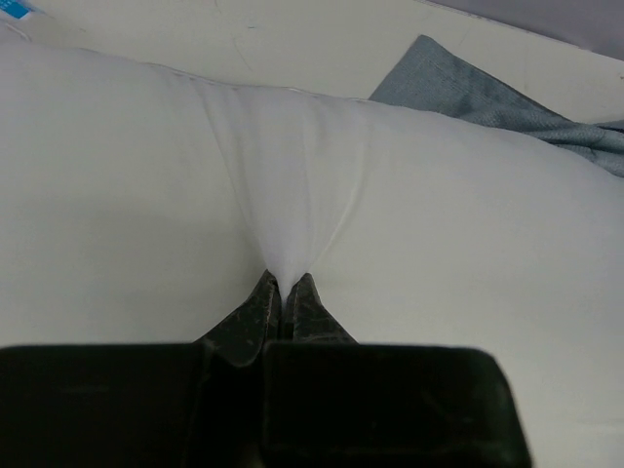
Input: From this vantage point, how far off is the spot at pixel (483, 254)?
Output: 24.7 centimetres
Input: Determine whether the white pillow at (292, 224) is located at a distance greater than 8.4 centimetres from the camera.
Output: yes
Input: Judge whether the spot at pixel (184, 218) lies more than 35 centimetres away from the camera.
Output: no
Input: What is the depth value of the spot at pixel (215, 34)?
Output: 39.3 centimetres
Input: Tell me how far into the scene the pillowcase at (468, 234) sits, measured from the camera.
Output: 24.7 centimetres
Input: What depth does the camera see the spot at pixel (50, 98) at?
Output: 24.1 centimetres
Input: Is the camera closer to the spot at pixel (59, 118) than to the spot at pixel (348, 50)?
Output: yes
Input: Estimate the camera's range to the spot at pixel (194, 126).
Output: 23.7 centimetres
